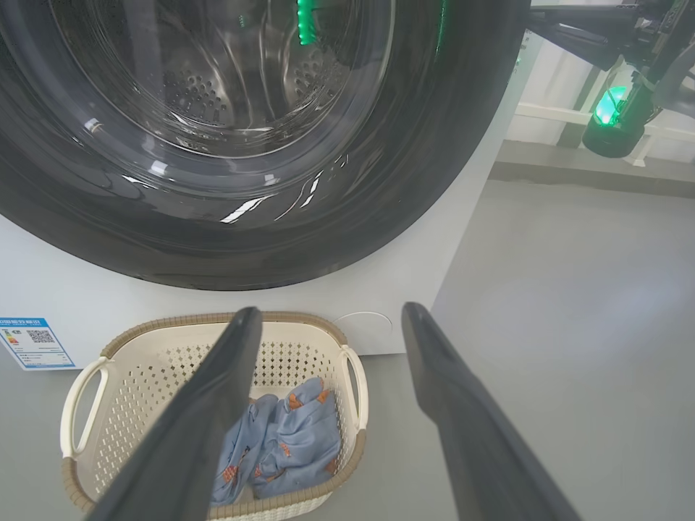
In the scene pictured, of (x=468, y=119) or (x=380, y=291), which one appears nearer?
(x=468, y=119)

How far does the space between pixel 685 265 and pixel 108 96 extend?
4.368 feet

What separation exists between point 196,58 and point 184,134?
7.1 cm

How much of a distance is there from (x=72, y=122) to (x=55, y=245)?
0.11 meters

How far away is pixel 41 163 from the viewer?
27.7 cm

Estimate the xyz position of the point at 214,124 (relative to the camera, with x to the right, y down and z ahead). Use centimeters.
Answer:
(-13.0, -13.3, 34.1)

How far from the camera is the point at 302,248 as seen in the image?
0.36 meters

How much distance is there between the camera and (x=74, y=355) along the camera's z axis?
1.484 feet

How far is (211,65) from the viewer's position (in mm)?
310

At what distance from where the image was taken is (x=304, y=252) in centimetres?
35.9

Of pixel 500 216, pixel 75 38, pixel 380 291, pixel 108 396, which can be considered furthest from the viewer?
pixel 500 216

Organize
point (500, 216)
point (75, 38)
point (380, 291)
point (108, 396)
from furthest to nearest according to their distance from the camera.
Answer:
point (500, 216), point (380, 291), point (108, 396), point (75, 38)

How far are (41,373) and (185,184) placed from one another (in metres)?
0.38

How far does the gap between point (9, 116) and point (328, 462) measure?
424mm

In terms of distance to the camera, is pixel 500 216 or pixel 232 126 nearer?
pixel 232 126

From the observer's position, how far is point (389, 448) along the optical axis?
0.48 metres

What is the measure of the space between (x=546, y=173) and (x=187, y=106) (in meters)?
1.27

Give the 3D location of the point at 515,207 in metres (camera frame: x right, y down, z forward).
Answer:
(0.513, -0.163, 1.106)

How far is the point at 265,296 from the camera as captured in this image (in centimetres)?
44.5

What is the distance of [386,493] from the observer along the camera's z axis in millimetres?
439

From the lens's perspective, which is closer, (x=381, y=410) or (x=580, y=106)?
(x=381, y=410)

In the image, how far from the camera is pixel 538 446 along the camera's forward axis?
1.685 feet

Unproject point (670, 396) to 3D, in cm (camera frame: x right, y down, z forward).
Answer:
(55.9, 23.7, 61.7)
